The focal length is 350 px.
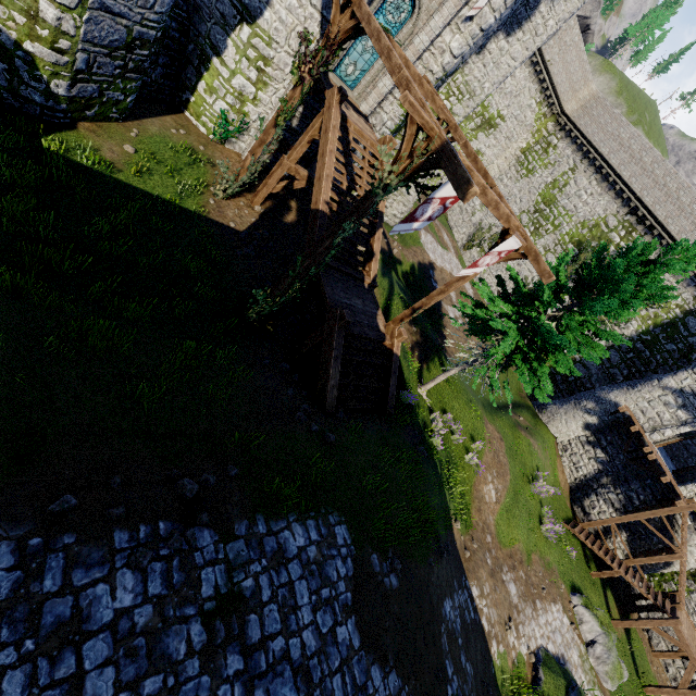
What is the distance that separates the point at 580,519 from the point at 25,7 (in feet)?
114

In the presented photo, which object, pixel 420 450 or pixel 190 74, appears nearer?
pixel 420 450

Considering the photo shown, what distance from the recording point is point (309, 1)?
12242mm

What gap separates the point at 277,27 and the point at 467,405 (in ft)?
59.7

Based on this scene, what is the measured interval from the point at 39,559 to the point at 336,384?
24.4 feet

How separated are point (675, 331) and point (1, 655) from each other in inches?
1372

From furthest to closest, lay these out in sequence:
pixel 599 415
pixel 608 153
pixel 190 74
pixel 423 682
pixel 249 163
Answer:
pixel 608 153, pixel 599 415, pixel 190 74, pixel 249 163, pixel 423 682

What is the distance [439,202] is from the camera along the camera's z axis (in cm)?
841

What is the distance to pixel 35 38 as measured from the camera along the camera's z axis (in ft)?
27.7

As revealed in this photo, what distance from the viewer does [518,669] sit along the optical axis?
12.9m

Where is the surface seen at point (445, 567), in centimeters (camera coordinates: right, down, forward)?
(293, 659, 1047)

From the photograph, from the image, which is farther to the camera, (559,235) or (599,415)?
(559,235)

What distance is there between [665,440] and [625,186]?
781 inches

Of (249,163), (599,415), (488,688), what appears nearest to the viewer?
(488,688)

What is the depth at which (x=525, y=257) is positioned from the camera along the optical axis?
11289 millimetres

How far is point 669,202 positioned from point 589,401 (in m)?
16.1

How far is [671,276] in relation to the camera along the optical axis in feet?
84.2

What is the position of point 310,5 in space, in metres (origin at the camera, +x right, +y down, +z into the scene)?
(-1.33, -12.14, 12.35)

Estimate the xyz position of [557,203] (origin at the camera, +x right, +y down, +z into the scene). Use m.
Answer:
(19.08, -13.13, 31.72)

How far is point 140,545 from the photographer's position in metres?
4.48

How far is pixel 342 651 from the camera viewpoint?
5.54m

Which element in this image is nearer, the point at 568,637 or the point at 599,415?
the point at 568,637

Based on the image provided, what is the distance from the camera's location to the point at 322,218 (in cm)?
1192
